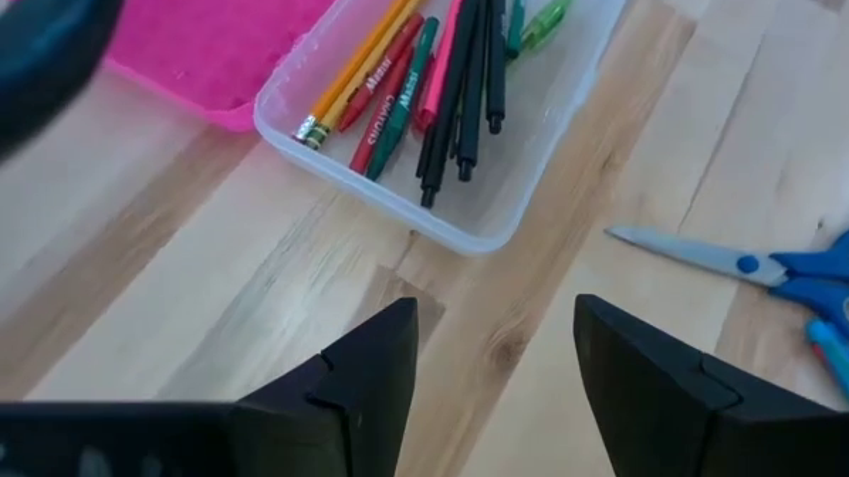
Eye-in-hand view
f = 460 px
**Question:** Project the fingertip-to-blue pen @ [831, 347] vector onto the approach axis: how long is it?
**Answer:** About 10.9 centimetres.

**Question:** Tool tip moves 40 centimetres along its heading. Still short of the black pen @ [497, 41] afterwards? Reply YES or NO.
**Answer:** NO.

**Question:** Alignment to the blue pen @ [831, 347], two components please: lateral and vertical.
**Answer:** Right: 18.6 centimetres, then down: 7.9 centimetres.

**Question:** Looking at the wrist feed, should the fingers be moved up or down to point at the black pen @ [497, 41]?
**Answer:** Up.

